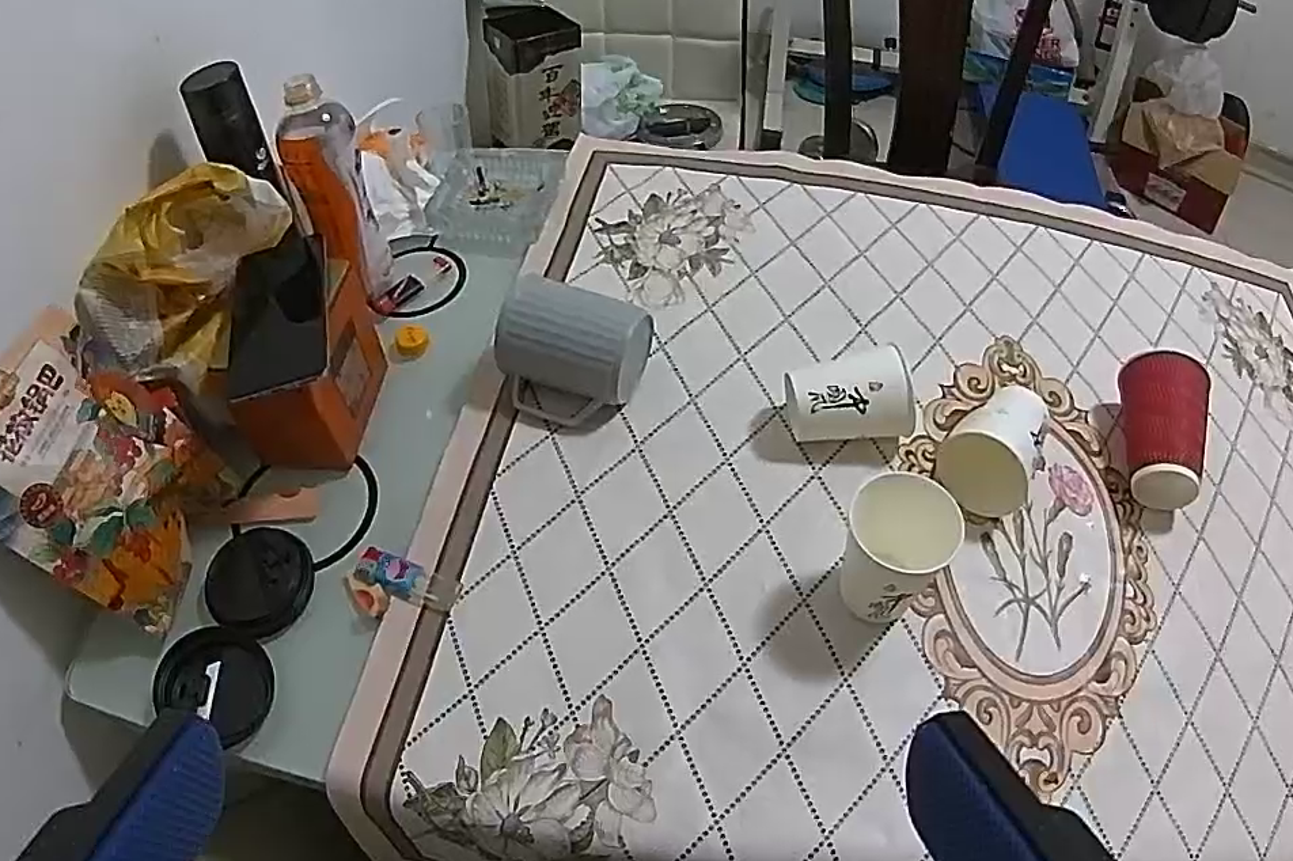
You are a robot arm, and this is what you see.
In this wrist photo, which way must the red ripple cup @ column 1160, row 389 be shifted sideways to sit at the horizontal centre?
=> left
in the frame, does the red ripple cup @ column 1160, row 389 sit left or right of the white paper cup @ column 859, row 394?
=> right
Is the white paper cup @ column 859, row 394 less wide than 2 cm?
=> no
